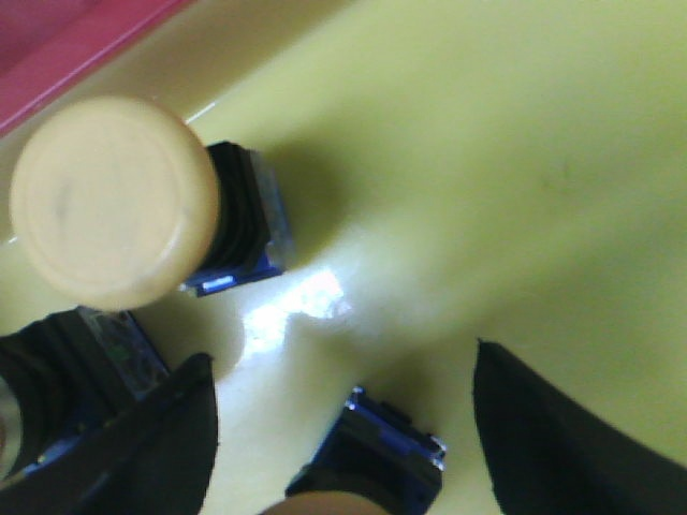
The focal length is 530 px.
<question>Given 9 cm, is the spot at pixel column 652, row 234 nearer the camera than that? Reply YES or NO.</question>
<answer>NO</answer>
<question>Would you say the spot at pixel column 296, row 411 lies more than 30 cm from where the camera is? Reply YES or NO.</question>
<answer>NO</answer>
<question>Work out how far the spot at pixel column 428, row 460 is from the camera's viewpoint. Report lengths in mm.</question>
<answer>Around 147 mm</answer>
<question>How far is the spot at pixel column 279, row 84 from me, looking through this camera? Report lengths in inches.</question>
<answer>Around 6.6 in</answer>
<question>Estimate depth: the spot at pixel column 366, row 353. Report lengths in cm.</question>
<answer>Around 16.2 cm</answer>
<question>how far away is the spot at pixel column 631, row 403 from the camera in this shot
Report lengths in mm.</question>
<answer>Around 153 mm</answer>
